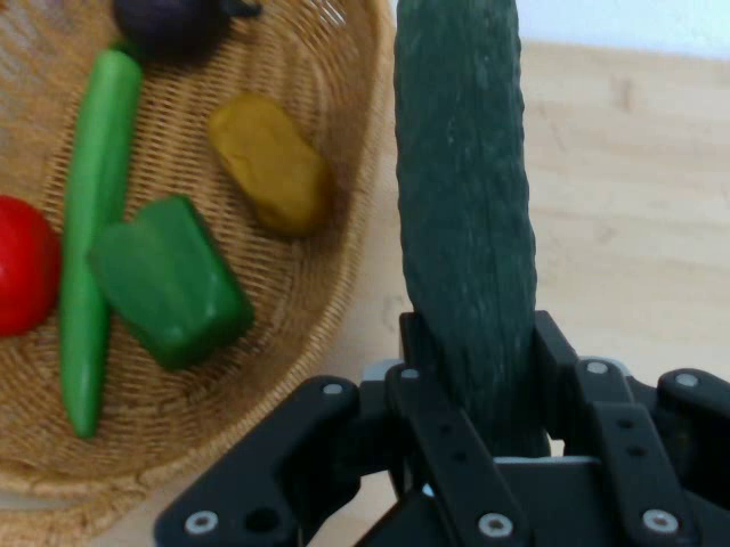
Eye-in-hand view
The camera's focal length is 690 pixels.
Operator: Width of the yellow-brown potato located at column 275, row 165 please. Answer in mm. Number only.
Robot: 45
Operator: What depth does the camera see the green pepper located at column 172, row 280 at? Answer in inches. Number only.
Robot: 13.6
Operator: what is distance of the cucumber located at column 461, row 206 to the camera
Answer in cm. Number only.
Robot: 17.5
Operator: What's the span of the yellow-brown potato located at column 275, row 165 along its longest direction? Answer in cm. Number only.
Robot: 9.0
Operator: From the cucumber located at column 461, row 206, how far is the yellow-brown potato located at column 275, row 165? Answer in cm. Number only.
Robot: 20.9
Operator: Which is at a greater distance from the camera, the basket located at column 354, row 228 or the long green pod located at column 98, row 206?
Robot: long green pod
